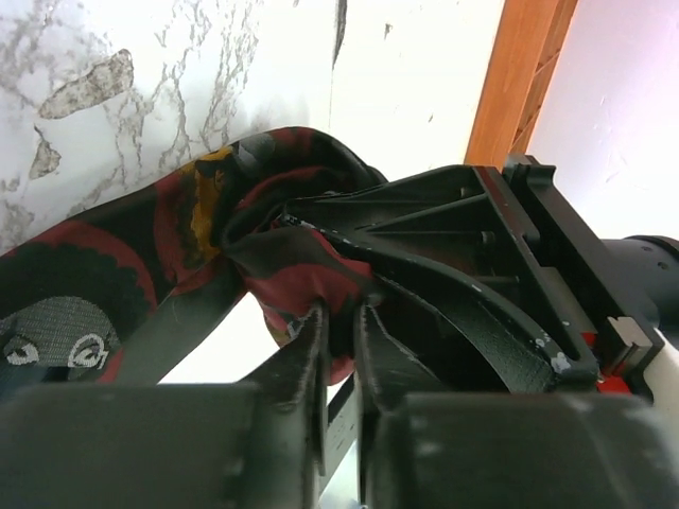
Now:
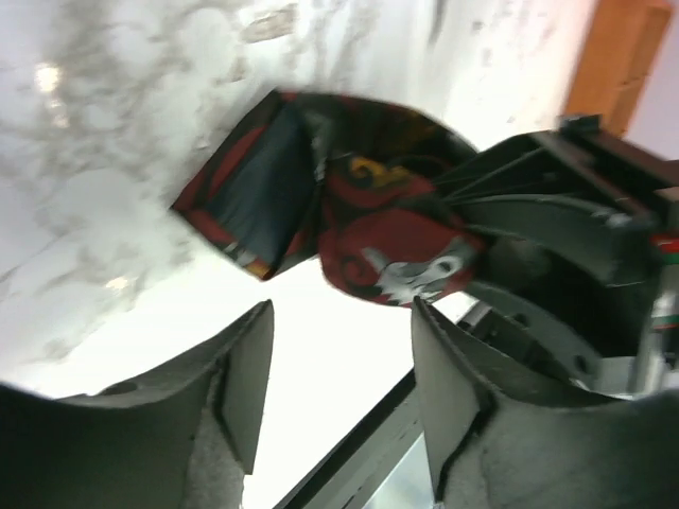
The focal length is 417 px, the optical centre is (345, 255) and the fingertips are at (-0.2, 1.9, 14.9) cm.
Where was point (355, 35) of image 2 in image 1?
[232, 71]
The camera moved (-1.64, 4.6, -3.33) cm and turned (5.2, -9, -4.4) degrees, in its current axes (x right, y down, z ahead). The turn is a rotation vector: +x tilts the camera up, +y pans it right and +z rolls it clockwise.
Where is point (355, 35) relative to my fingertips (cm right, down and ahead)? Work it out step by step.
Same point in image 1: (232, 71)
Lens distortion: small
Without the rotation = (232, 71) rotated by (-5.2, 9, 4.4) degrees = (315, 114)
Parallax in y = 114 - 35 = 79 px
Pixels from centre = 114 - 255 = -141 px
Depth = (focal length * move down - pixels from centre * move ahead) / parallax = (417 * 4.6 - (-141) * (-3.33)) / 79 = (1918.2 - 469.53) / 79 = 1448.67 / 79 = 18.3 cm
Right of the camera = (x - centre x) * depth / focal length = (355 - 345) * 18.3 / 417 = 0.4 cm
Down from the camera = (y - centre y) * depth / focal length = (35 - 255) * 18.3 / 417 = -9.7 cm
From the fingertips = (right, down, depth) - fingertips = (0.4, -9.7, 18.3) - (-0.2, 1.9, 14.9) = (0.6, -11.6, 3.4) cm
Between the fingers? no
